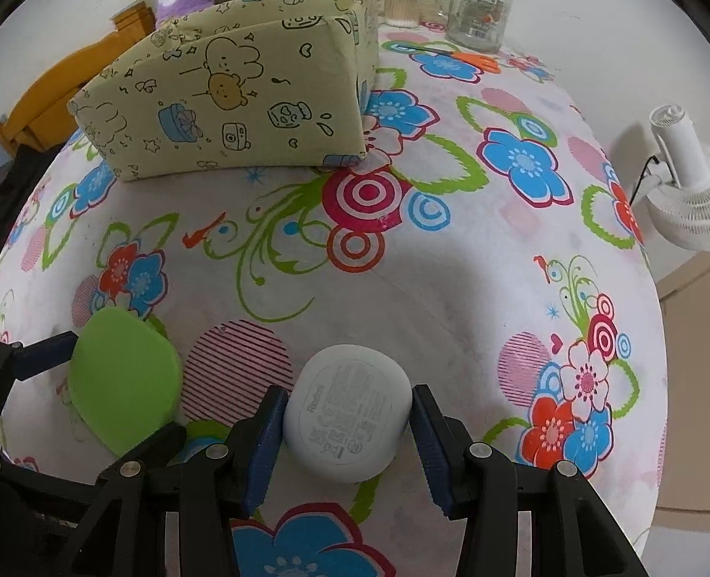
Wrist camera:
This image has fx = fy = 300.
The camera sees the green case at (124, 378) at a depth of 12 centimeters.
The real-world distance between the white oval earbud case at (345, 413) and the green case at (124, 378) is approximately 12 centimeters.
Along the camera's viewing axis, the white oval earbud case at (345, 413) is 10 centimeters out.
Relative to the camera, the surface at (313, 415) sits at a depth of 10 centimeters.
Relative to the surface at (452, 481), the surface at (221, 282) is further back by 9 centimeters.
